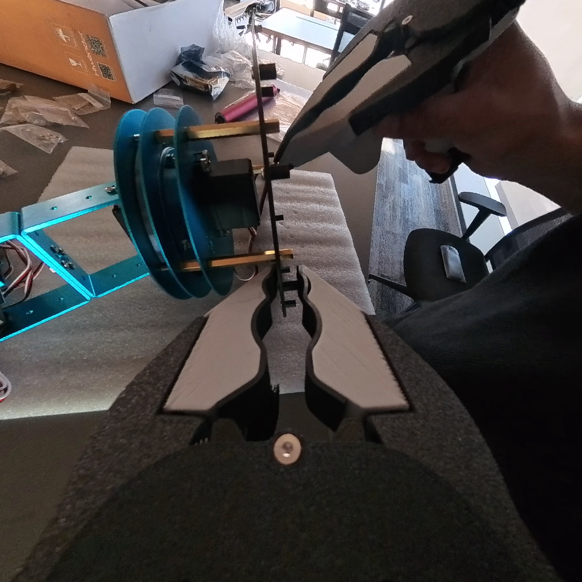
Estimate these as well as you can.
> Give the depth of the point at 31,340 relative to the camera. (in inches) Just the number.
6.7
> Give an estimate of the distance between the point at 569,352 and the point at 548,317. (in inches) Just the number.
1.0
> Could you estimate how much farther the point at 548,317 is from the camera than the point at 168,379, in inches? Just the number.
3.2
